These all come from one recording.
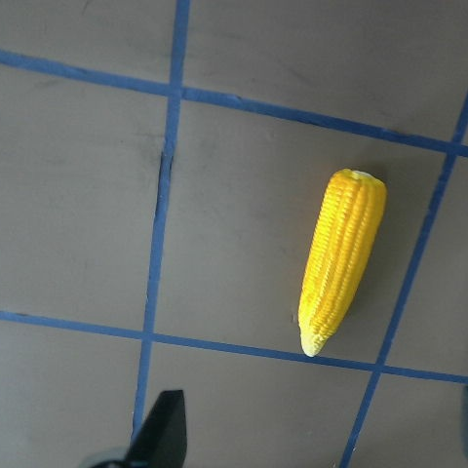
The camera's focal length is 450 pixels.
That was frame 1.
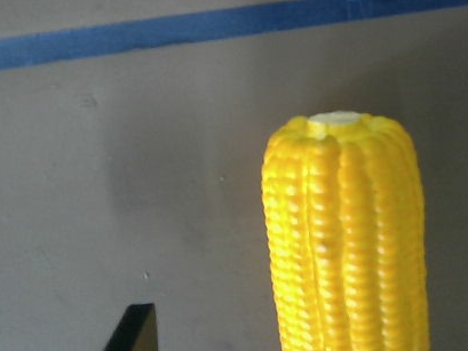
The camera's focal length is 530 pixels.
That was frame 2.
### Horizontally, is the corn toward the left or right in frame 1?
right

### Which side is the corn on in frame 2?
right

